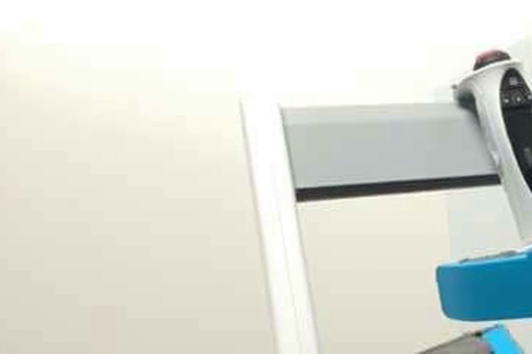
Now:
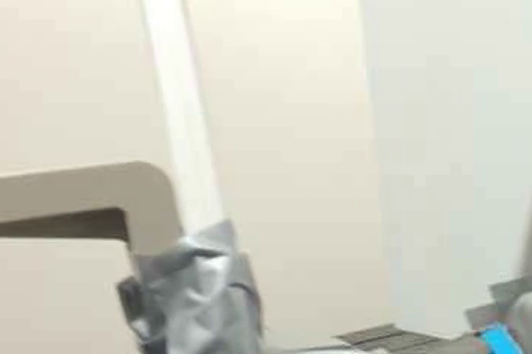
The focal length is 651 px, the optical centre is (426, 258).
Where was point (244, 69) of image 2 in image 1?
[325, 215]
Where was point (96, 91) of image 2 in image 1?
[190, 244]
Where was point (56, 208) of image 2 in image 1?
out of view
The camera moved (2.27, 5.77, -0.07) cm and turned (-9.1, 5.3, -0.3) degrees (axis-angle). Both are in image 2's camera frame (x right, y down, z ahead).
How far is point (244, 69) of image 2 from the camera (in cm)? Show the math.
Same point in image 1: (325, 215)
Lens distortion: small
With the camera's turn undone = (325, 215) rotated by (9.1, -5.3, 0.3) degrees = (259, 106)
Disparity in y = 106 - 69 = 37 px
Pixels from centre = 106 - 258 = -152 px
Depth = (focal length * move down - pixels from centre * move ahead) / disparity = (651 * 5.77 - (-152) * (-0.07)) / 37 = (3756.27 - 10.64) / 37 = 3745.63 / 37 = 101.2 cm
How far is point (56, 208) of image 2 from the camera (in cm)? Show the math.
Same point in image 1: out of view, so can't triangulate
Depth by eye ≈ 27.7 cm
